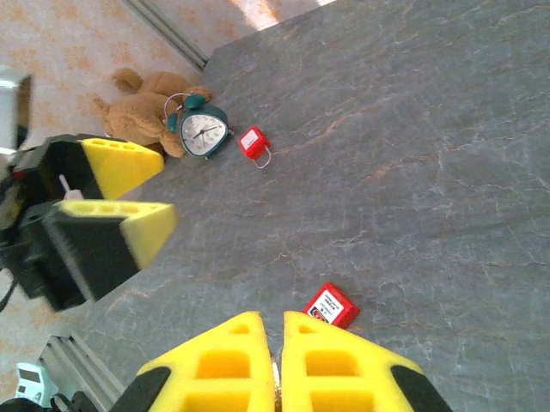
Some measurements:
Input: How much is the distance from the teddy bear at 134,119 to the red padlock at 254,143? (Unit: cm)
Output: 26.5
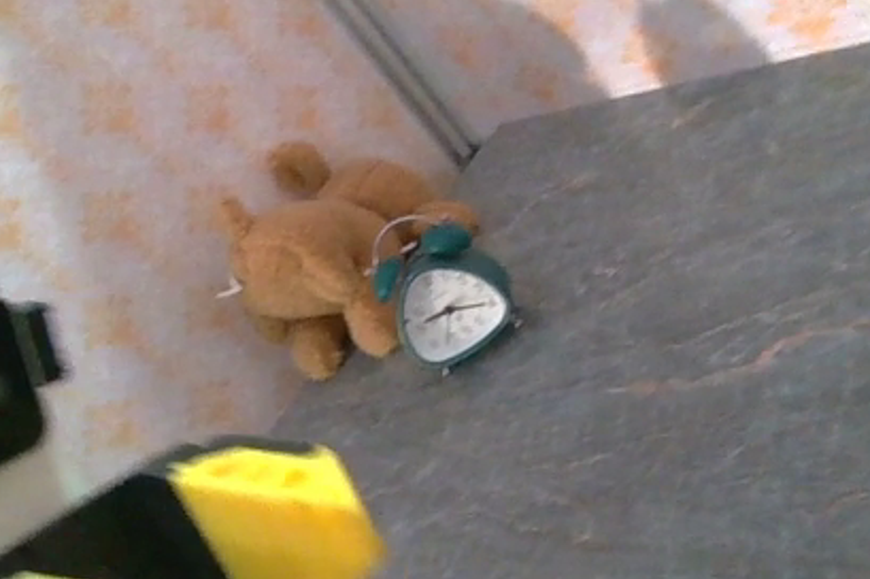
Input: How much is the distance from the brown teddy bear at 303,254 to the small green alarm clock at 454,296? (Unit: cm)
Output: 14.9
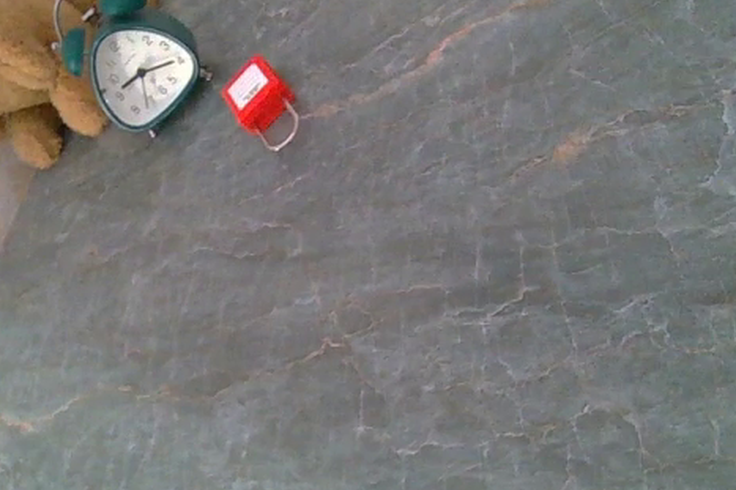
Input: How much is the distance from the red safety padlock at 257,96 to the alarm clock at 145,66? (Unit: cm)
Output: 11.7
